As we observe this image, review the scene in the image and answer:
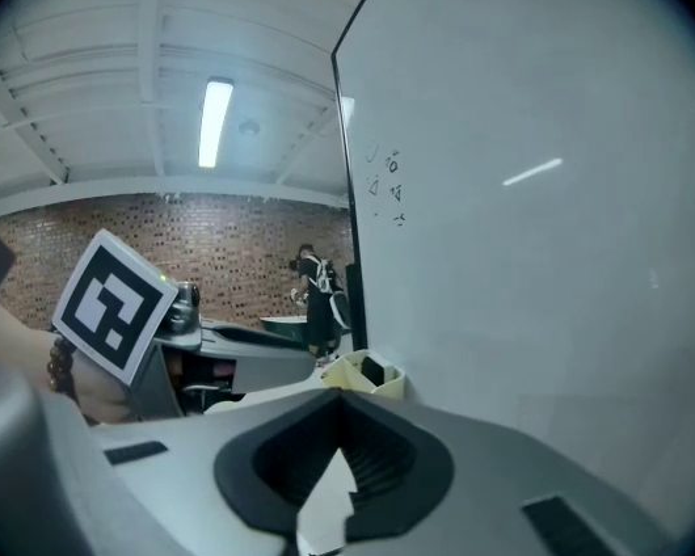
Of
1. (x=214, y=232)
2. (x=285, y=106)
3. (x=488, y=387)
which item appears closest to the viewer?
(x=488, y=387)

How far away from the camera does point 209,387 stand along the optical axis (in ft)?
0.36

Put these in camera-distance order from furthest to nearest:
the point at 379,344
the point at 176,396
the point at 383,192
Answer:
the point at 379,344 > the point at 383,192 > the point at 176,396

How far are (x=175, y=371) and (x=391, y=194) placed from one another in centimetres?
30.0

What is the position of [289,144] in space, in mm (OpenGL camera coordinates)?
(-756, 1754, -2289)

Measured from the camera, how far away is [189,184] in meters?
2.08

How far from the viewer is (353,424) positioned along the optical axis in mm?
86

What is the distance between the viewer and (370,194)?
314 millimetres

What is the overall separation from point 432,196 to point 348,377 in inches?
12.16

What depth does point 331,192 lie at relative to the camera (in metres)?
3.50

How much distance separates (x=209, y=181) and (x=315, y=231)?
69.75 inches

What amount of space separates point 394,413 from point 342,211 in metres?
3.82

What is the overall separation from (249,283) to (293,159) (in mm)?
1808

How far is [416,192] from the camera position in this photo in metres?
0.22

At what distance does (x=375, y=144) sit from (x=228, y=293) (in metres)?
2.69

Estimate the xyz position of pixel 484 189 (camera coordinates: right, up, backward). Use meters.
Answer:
(0.119, 0.078, -0.146)

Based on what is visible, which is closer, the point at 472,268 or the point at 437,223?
the point at 472,268

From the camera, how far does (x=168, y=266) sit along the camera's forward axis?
1931mm

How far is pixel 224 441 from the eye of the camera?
0.157ft

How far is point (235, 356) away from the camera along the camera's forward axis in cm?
11.5

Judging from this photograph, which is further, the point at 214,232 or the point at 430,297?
the point at 214,232

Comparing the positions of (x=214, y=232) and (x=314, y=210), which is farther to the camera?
(x=314, y=210)

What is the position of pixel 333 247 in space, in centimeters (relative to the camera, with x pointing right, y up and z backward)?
(-24.3, 54.9, -349.3)
